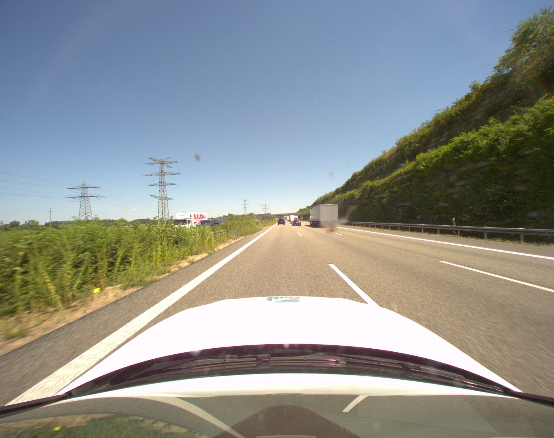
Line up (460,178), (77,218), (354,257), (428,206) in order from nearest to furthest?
(77,218), (354,257), (460,178), (428,206)

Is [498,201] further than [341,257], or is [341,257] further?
[498,201]

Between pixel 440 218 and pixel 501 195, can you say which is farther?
pixel 440 218

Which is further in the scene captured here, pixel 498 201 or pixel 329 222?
pixel 329 222

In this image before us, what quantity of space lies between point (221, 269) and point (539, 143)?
19850 millimetres

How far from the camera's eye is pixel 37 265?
360cm

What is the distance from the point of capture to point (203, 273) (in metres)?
5.96

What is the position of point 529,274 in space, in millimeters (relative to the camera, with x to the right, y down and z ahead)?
(6341, 1427, 5280)

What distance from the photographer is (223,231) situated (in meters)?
15.3

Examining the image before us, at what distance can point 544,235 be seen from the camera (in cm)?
1006

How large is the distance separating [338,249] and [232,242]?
731 centimetres

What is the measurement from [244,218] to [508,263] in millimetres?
19519

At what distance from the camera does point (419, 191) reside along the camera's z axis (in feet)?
78.2

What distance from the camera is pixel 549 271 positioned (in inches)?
216

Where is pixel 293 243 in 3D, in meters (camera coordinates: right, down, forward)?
(0.79, 1.60, 13.26)

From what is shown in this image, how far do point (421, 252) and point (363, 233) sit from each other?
11076 millimetres

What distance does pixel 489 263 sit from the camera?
21.7 feet

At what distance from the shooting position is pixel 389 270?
5930mm

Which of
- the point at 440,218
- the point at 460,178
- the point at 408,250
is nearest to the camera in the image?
the point at 408,250

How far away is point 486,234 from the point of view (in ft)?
49.7

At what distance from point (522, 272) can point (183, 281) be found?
8712mm

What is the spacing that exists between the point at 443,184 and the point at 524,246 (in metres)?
12.8

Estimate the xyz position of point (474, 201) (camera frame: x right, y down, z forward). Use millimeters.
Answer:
(15981, -1324, 17077)
